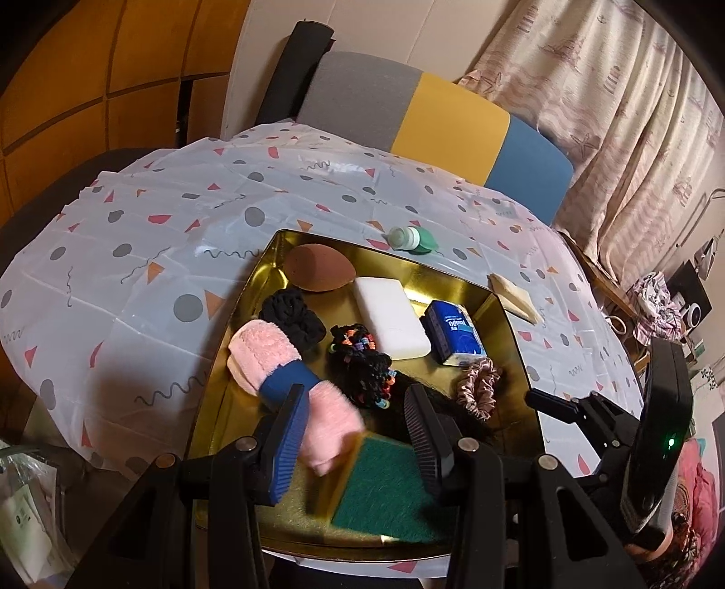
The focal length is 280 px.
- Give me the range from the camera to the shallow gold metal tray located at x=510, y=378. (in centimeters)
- Roughly 26.1cm.
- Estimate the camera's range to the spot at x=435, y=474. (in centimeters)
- Roughly 6.8cm.
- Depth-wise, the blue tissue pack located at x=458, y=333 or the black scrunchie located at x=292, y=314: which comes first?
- The black scrunchie.
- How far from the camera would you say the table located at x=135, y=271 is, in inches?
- Roughly 9.5in.
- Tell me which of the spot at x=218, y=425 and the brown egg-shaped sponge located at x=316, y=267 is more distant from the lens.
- The brown egg-shaped sponge located at x=316, y=267.
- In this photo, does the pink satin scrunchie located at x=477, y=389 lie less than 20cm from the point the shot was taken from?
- No.
